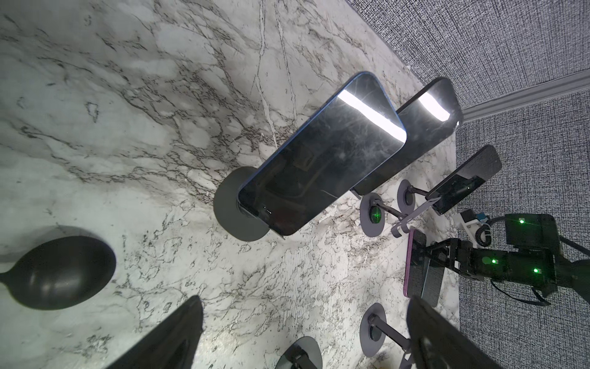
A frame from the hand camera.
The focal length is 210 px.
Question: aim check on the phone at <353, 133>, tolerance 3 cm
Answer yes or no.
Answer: No

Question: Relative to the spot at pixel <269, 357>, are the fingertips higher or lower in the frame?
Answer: Higher

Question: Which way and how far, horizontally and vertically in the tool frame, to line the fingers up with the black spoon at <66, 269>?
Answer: Left 16.7 cm and down 2.6 cm

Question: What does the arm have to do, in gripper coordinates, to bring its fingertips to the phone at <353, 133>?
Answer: Right 4.1 cm, up 5.1 cm and forward 9.8 cm

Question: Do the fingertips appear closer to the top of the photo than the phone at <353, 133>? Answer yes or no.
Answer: No

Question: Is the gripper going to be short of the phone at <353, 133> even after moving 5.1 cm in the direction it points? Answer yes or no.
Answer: Yes

